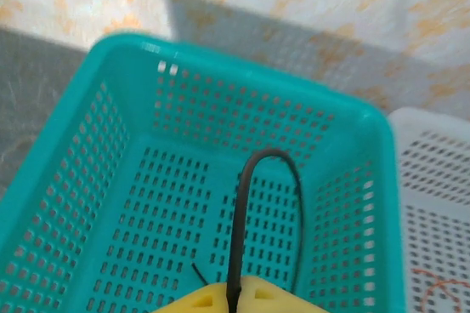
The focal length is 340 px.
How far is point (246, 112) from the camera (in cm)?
31.6
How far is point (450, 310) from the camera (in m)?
0.346
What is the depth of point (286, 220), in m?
0.342
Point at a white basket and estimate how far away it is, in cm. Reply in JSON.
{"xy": [454, 160], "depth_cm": 35.3}
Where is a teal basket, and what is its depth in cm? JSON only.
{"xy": [117, 202], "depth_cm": 31.2}
